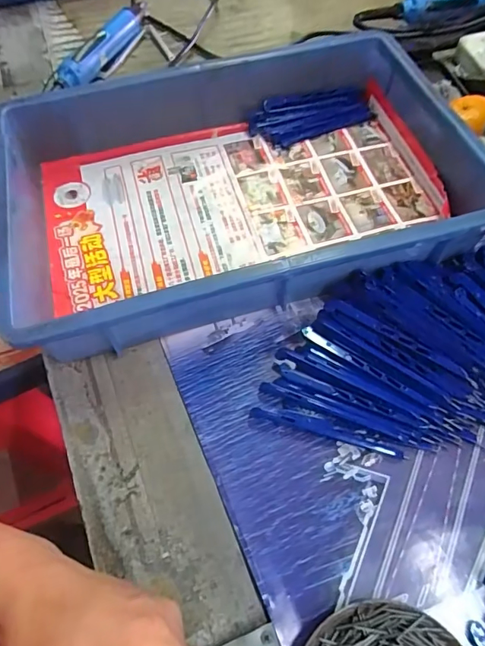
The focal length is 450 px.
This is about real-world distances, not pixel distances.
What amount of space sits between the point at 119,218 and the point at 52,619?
0.373m

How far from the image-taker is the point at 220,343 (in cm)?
40.1

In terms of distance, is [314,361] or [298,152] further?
[298,152]

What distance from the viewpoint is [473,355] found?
0.357m

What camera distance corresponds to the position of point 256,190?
48.8 cm

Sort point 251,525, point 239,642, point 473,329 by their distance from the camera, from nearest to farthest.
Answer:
1. point 239,642
2. point 251,525
3. point 473,329

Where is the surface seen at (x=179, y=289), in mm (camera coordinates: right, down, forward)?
(-48, -25, 335)

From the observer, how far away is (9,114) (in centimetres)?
46.4

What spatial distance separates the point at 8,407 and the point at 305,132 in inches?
20.21

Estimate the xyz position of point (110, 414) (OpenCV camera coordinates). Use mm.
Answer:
(-110, 77, 370)

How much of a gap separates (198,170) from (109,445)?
1.028 feet

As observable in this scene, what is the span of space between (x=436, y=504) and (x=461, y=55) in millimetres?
564

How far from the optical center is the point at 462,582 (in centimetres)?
30.4

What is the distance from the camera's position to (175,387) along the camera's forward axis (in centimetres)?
38.0

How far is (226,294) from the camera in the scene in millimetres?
350

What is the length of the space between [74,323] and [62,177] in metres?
0.259

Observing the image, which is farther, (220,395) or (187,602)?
(220,395)

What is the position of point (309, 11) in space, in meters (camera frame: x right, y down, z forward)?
(0.103, -0.484, 0.699)

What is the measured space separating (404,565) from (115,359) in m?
0.279

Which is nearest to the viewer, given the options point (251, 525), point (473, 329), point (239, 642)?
point (239, 642)

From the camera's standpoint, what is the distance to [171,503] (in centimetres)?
33.6

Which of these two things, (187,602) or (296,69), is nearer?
(187,602)

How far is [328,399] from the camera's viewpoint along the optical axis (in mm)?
360
